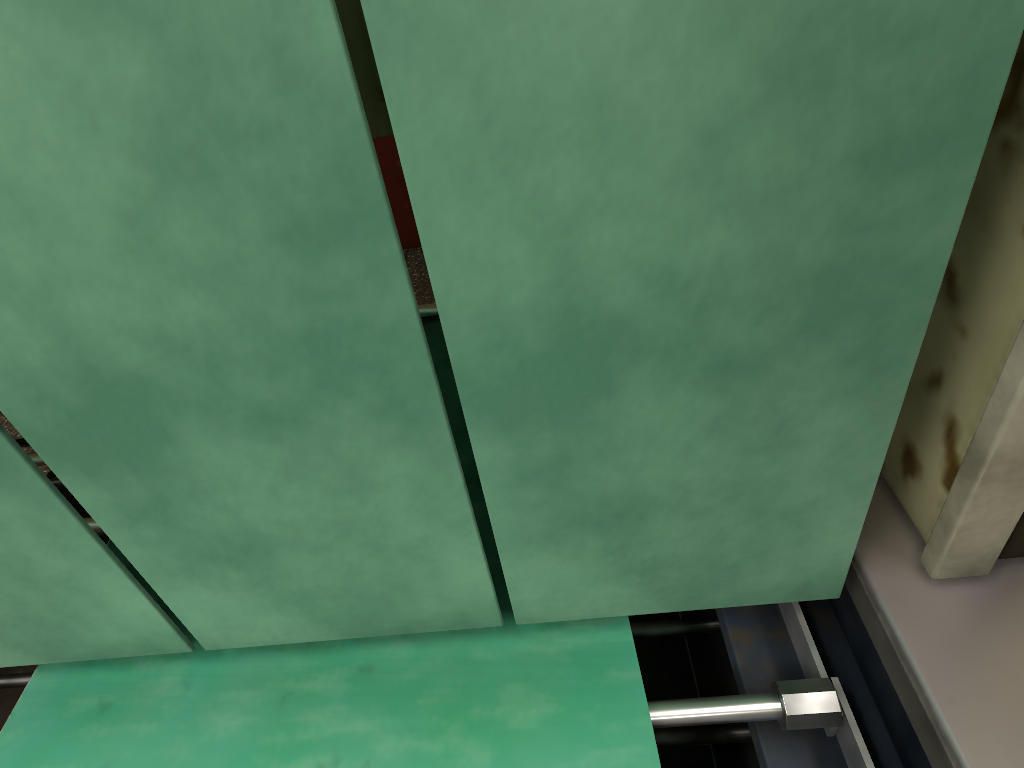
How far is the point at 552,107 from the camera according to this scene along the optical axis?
159 millimetres

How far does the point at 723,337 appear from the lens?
203mm

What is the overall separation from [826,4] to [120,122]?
172 mm

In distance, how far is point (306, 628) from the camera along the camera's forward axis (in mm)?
308

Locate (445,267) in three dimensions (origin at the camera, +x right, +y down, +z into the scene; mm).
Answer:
(-19, -34, 186)

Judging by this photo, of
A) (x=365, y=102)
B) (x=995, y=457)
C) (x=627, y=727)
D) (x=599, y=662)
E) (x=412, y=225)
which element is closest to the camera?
(x=995, y=457)

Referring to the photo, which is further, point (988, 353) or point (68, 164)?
point (988, 353)

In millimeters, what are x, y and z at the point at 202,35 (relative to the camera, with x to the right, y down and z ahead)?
(-72, -81, 148)

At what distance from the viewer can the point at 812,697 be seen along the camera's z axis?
278mm

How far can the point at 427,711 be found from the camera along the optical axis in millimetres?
298

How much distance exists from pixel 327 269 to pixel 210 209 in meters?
0.03

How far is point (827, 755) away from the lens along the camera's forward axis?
0.29m

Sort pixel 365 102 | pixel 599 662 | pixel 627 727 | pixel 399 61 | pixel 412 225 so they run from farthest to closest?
1. pixel 412 225
2. pixel 365 102
3. pixel 599 662
4. pixel 627 727
5. pixel 399 61

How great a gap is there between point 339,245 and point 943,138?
16.3 centimetres

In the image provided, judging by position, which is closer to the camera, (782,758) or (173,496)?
(173,496)

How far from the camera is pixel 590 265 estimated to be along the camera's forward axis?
0.19 meters

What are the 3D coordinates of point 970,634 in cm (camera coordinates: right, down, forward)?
(19.0, 10.4, 26.4)

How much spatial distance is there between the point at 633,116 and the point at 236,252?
0.380 ft

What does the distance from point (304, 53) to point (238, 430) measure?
0.13 m

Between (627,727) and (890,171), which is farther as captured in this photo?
(627,727)

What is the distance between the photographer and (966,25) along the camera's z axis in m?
0.15

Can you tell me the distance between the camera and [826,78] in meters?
0.15

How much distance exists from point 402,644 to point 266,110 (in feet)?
0.86
